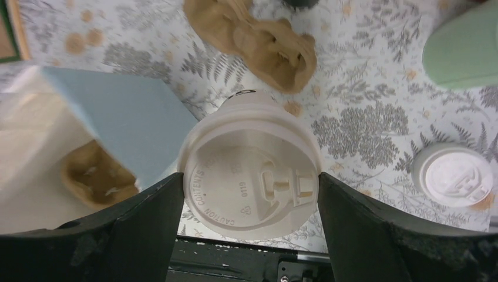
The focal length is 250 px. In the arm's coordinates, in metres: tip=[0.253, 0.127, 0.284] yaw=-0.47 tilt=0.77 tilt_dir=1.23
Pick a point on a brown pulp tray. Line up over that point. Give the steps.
Brown pulp tray: pixel (275, 51)
Where the gripper would land: (250, 175)
Offset right in the picture ~ 0.004 m
Offset up in the picture ~ 0.133 m
Picture right, in the arm's axes = (cos(yaw), sin(yaw)) = (cos(-0.47), sin(-0.47)) = (0.892, -0.453)
Picture up, in the arm's axes = (-sin(yaw), cos(yaw)) = (0.453, 0.892)
Move = offset right * picture right + offset up * picture up = 0.004 * (0.892, -0.453) + 0.133 * (0.453, 0.892) = (0.064, 0.117) m
Target = tip + move = (0.253, 0.127) + (0.064, 0.117) = (0.317, 0.244) m
Length of the move = sqrt(0.064**2 + 0.117**2) = 0.133 m
Lined up already (within 0.02 m)? 0.133 >= 0.02, so no
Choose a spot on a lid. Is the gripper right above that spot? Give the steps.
Lid: pixel (453, 177)
Where the gripper would land: (250, 175)
Offset right in the picture ~ 0.262 m
Offset up in the picture ~ -0.056 m
Picture right, in the arm's axes = (cos(yaw), sin(yaw)) = (cos(-0.47), sin(-0.47)) = (0.892, -0.453)
Picture up, in the arm's axes = (-sin(yaw), cos(yaw)) = (0.453, 0.892)
Move = offset right * picture right + offset up * picture up = 0.262 * (0.892, -0.453) + (-0.056) * (0.453, 0.892) = (0.208, -0.169) m
Target = tip + move = (0.253, 0.127) + (0.208, -0.169) = (0.461, -0.042) m
Length of the move = sqrt(0.208**2 + (-0.169)**2) = 0.268 m
Lined up (within 0.02 m)? 0.268 >= 0.02, so no
